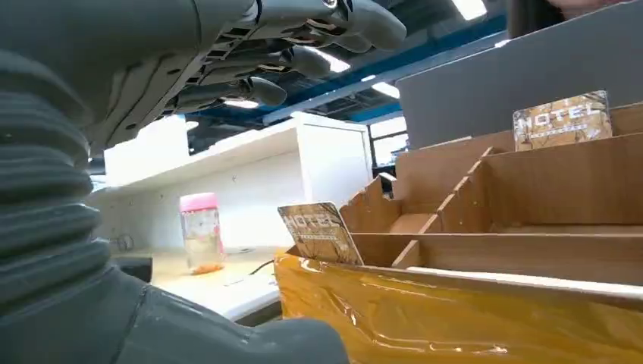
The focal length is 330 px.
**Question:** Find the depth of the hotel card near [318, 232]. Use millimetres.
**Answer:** The camera is 184 mm from the hotel card near [318, 232].

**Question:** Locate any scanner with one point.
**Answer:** The camera can't see the scanner from here.

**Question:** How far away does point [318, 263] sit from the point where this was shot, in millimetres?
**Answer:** I'd say 191 mm.

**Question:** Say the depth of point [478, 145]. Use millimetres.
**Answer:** Close to 283 mm.

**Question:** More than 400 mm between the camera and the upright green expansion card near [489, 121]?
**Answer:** I don't see any upright green expansion card in this image.

